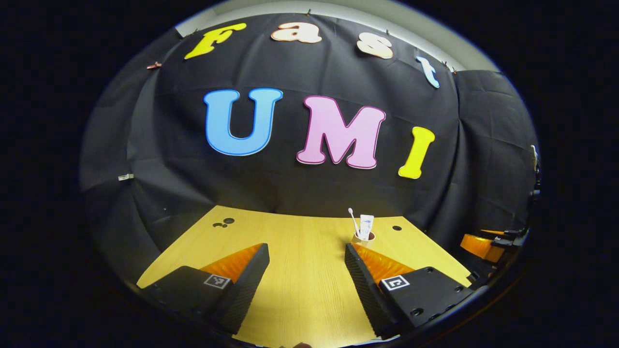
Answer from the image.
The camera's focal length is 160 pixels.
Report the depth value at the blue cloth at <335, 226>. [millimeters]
There isn't a blue cloth in this view.
Is the spot at pixel <400, 222> less than 1400 mm away from where the picture was taken? Write 1 for yes and 0 for no.
1
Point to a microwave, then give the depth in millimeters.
I'd need a view that shows the microwave, and this one doesn't.
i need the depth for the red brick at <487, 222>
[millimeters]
I can't tell, because I don't see any red brick.
Find a black cloth wall. Give the pixel, then the depth in millimeters.
<290, 188>, 663 mm
farther from camera: the spot at pixel <300, 133> or the spot at pixel <260, 247>?
the spot at pixel <300, 133>
Find the pale wooden desk. Give the pixel, then the depth in millimeters.
<309, 290>, 304 mm
